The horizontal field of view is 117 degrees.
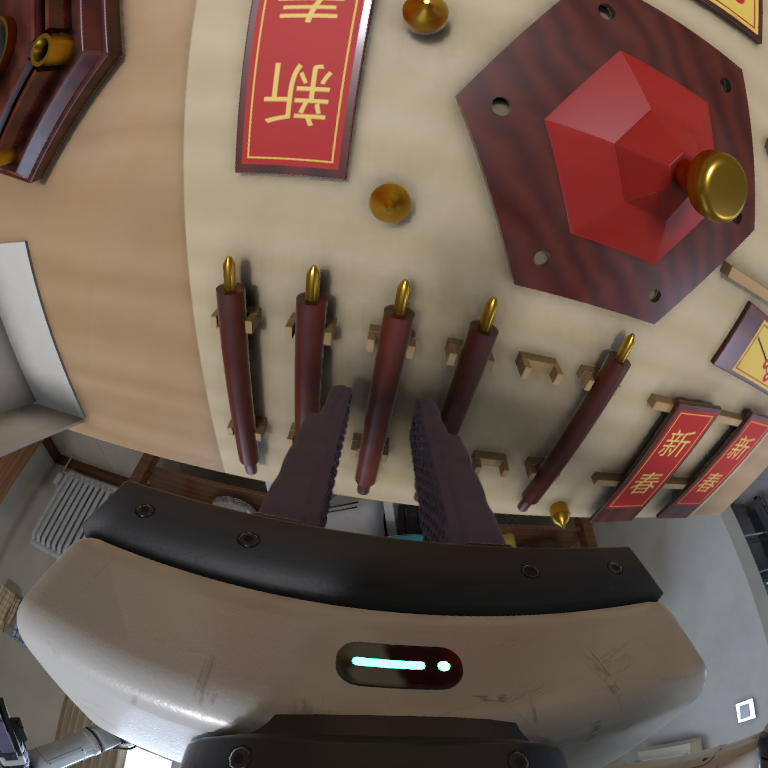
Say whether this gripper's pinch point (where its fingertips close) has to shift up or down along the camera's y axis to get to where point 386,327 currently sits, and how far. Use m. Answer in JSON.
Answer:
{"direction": "up", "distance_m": 0.044}

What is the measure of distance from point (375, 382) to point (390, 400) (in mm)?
15

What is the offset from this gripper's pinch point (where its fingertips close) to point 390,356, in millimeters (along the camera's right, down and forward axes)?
(5, -30, -12)

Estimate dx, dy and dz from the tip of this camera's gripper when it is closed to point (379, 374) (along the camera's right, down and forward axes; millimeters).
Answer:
(-1, -21, -3)

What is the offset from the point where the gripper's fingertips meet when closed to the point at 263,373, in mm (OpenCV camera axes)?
(-78, -23, 31)

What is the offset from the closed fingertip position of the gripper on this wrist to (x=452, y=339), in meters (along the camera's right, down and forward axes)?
(0.041, -0.041, 0.004)

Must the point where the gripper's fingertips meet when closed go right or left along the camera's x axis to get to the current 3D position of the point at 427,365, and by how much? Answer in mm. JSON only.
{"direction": "right", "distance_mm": 28}

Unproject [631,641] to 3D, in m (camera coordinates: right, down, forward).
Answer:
(0.046, 0.048, 0.048)

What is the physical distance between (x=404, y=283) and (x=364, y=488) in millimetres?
163

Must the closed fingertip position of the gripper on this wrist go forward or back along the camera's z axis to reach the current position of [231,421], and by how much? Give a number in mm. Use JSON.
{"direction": "forward", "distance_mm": 47}

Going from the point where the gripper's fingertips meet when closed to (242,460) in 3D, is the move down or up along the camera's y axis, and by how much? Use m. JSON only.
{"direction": "down", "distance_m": 0.041}

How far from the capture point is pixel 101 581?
4.4 centimetres

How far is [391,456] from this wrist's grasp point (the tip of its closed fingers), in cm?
8.4

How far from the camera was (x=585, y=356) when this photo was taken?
0.701ft

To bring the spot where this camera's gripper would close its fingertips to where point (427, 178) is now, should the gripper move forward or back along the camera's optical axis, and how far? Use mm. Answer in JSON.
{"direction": "back", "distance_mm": 49}

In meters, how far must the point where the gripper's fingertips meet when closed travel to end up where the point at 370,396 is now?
0.015

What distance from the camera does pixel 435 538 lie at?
108mm

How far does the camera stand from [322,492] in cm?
10.6

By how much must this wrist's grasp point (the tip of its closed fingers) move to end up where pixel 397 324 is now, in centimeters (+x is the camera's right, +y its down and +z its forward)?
(0.8, -4.5, -2.5)
